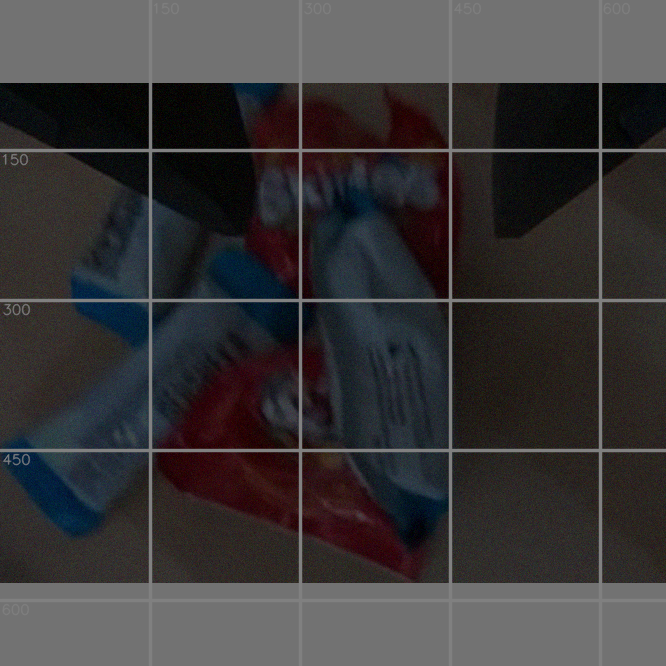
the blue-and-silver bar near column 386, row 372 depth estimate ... 0.176 metres.
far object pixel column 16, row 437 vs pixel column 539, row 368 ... Pixel column 16, row 437.
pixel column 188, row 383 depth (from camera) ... 0.200 metres.
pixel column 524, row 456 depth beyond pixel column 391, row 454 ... 0.027 metres.
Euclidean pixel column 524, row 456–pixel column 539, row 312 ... 0.042 metres.
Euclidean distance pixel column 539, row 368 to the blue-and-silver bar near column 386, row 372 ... 0.050 metres.
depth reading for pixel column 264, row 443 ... 0.201 metres.
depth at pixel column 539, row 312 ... 0.198 metres.
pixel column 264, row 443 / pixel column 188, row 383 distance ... 0.027 metres.
